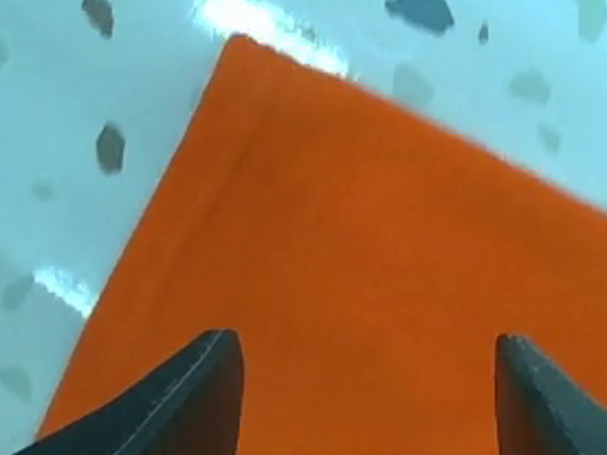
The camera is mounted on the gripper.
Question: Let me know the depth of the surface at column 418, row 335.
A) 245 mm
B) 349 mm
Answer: A

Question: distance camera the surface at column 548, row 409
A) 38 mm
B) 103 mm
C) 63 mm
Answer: B

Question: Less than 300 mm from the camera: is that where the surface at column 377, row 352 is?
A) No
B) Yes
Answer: B

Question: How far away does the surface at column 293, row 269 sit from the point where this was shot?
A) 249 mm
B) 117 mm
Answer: A

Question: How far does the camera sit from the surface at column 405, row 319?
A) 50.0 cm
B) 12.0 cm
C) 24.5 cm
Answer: C

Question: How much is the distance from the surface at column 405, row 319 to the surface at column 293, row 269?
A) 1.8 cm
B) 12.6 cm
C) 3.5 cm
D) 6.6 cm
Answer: C

